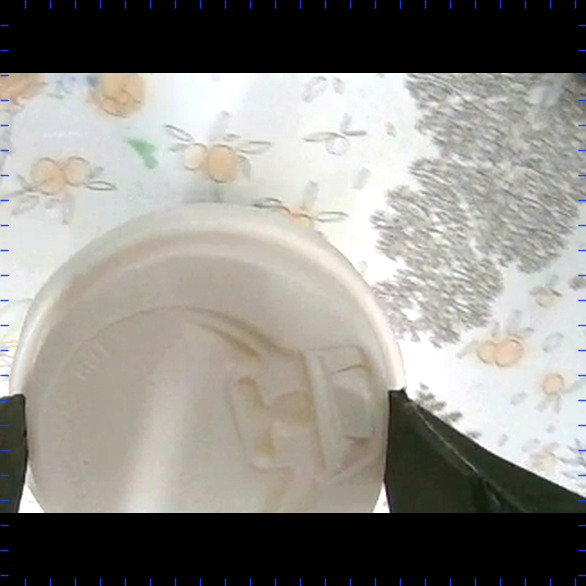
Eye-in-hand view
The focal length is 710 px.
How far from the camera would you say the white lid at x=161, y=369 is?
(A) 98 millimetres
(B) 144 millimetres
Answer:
B
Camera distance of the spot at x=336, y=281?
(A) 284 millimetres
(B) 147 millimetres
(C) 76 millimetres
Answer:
B
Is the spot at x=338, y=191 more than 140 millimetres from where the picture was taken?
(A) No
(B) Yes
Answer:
B
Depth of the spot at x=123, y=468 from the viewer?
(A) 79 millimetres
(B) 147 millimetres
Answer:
B
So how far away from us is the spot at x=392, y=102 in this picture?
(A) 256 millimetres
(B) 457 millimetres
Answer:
A
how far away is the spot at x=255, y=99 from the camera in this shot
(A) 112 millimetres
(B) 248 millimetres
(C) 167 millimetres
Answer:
B
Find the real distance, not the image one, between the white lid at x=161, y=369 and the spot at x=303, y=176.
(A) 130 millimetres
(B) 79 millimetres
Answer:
A
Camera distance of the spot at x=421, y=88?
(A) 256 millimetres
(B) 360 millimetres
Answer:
A
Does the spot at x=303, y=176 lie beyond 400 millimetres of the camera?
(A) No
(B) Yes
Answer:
A
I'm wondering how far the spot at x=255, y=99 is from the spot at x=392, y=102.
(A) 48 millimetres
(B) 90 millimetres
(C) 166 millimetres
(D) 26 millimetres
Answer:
A
